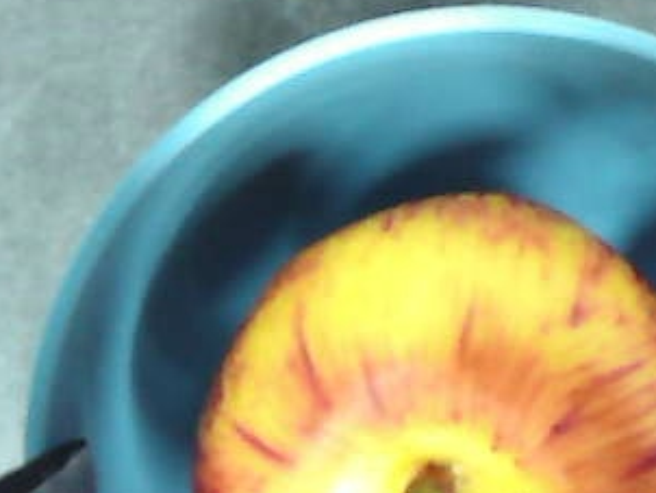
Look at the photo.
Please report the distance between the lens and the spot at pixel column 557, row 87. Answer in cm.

14.6cm

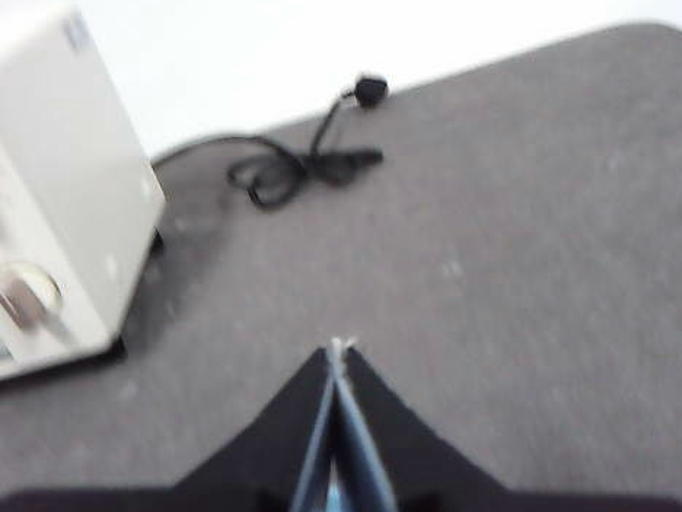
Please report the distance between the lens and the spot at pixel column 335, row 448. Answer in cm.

11.6cm

